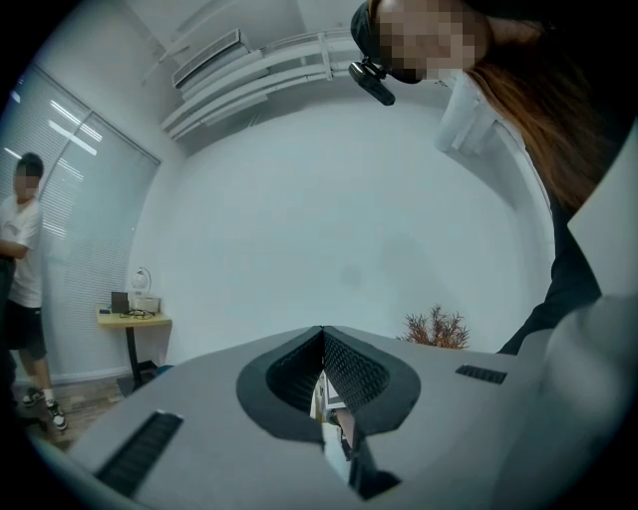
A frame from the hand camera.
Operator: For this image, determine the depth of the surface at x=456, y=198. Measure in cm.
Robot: 67.2 centimetres
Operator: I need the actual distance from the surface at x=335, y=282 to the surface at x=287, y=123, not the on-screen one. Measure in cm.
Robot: 144.5 centimetres
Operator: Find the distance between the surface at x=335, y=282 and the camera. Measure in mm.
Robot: 716 millimetres
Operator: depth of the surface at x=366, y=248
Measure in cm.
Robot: 72.1 centimetres
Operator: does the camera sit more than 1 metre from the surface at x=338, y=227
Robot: no
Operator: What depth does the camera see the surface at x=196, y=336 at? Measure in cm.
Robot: 81.9 centimetres
